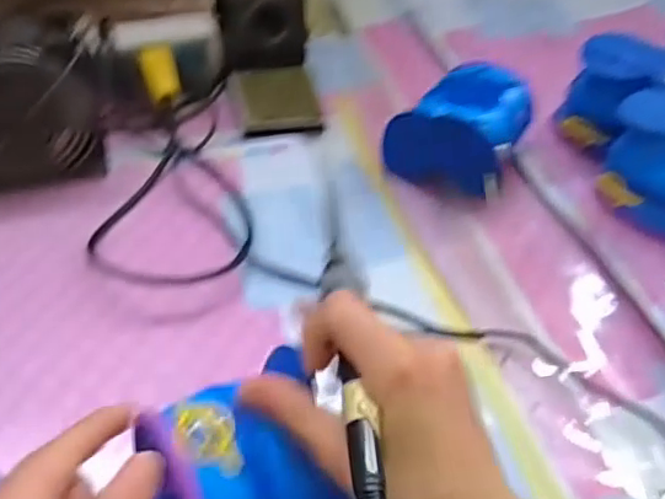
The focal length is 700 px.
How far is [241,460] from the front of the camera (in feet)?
1.049

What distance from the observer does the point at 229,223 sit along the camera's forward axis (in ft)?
1.625

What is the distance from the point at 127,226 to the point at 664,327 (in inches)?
13.92

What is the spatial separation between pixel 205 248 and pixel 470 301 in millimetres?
183

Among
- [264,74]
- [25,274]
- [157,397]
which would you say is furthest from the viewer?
[264,74]

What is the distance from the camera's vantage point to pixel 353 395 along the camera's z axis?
0.980 ft

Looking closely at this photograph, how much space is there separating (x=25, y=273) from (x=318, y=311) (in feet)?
0.783

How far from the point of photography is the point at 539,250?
534mm

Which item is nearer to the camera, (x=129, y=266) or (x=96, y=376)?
(x=96, y=376)

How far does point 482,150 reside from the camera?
51.5 cm

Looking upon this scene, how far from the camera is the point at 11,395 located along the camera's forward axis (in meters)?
0.392

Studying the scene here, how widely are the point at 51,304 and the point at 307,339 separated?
0.205 metres

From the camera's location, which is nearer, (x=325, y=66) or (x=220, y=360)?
(x=220, y=360)

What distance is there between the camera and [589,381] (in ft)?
1.519

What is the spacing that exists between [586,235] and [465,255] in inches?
3.32

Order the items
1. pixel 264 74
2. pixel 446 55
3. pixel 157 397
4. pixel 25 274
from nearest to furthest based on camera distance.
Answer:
1. pixel 157 397
2. pixel 25 274
3. pixel 264 74
4. pixel 446 55

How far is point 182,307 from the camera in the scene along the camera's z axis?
44.7 cm

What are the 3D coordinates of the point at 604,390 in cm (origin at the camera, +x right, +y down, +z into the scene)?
(16.5, 8.7, 45.8)

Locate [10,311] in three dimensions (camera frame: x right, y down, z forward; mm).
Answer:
(-206, 40, 428)

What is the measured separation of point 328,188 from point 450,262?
0.348 feet

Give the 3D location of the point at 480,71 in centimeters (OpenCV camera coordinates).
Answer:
(11.1, -13.7, 55.5)

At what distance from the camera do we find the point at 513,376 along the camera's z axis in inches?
17.96

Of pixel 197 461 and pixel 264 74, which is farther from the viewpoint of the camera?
pixel 264 74
